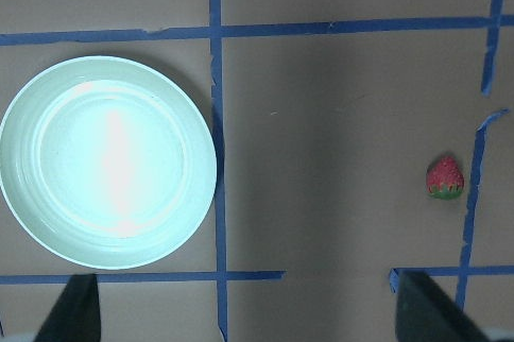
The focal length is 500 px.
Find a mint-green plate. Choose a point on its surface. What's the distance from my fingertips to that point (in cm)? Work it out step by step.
Where the fingertips would meet: at (247, 285), depth ≈ 15.9 cm
Mint-green plate: at (107, 164), depth ≈ 46.5 cm
Forward = object depth − fingertip depth = 46.5 − 15.9 = 30.6 cm
Right of the fingertips ≈ -10.8 cm
Down from the fingertips ≈ -3.9 cm
Distance = √(forward² + right² + down²) = √(30.6² + (-10.8)² + (-3.9)²) = 32.7 cm
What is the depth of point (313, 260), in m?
0.492
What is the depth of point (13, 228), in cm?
49.1
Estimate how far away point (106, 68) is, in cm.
43.1
